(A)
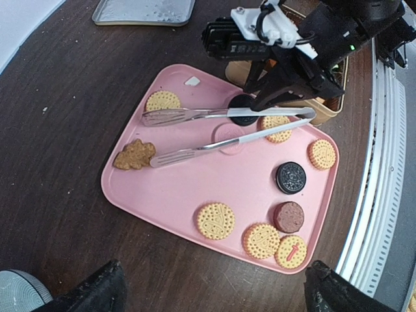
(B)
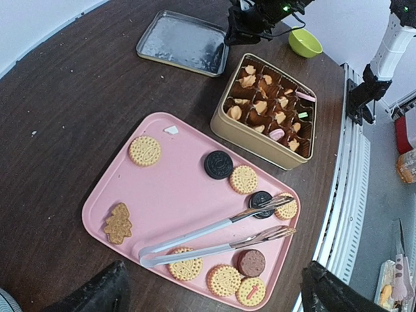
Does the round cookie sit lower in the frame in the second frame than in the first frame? No
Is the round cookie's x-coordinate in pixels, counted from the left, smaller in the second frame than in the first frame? Yes
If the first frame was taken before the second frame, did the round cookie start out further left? No
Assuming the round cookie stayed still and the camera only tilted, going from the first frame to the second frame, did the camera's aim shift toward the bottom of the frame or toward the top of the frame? Toward the bottom of the frame
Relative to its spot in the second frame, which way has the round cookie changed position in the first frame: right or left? Right
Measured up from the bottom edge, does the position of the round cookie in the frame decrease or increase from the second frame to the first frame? Decrease
